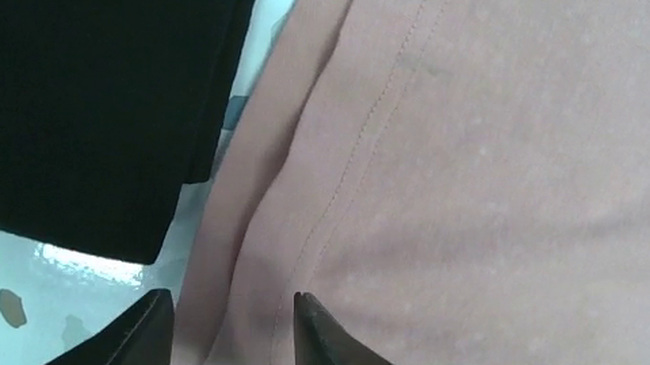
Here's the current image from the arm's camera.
The gripper's remaining advance to be level with the pink cloth at (473, 189) is 3.9 cm.
The side offset from the fingertips to the pink cloth at (473, 189) works out to 7.8 cm right.
